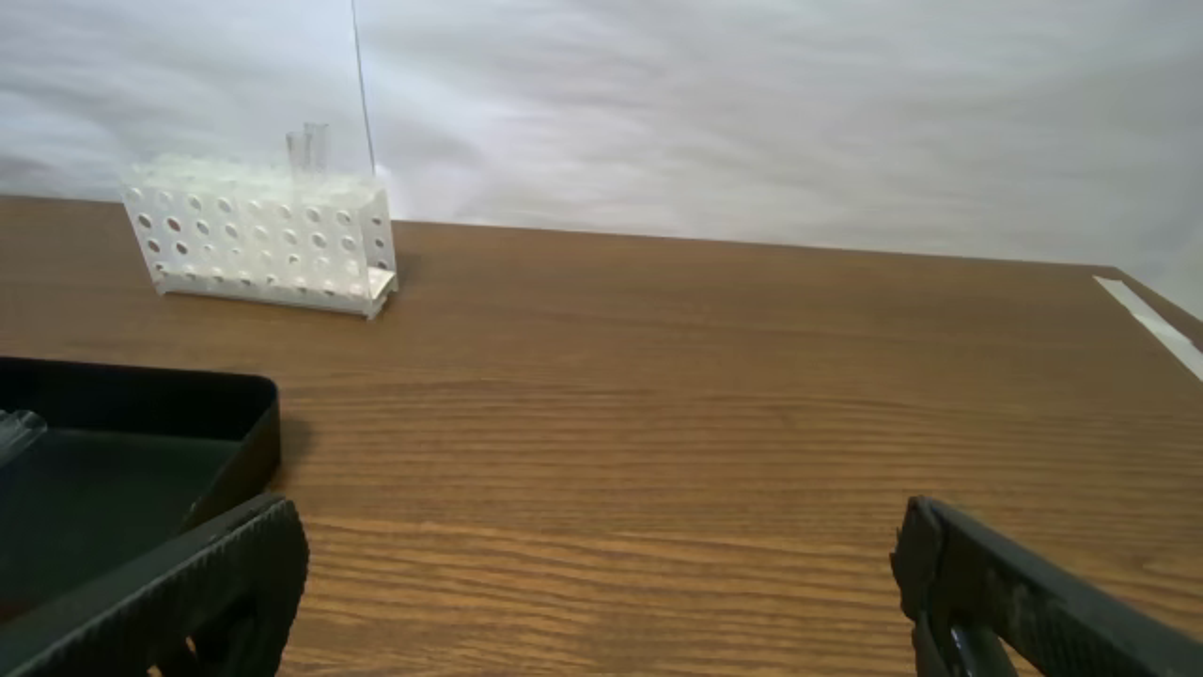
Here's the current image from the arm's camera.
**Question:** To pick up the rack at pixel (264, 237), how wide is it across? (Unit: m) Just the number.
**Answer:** 0.100

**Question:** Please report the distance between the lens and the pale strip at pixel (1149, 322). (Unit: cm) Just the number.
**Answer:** 55.5

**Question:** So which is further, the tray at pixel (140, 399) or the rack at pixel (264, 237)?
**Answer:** rack

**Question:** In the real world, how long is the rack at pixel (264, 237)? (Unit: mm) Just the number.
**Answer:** 184

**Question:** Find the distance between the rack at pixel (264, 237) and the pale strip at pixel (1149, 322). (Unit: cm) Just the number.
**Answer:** 75.2

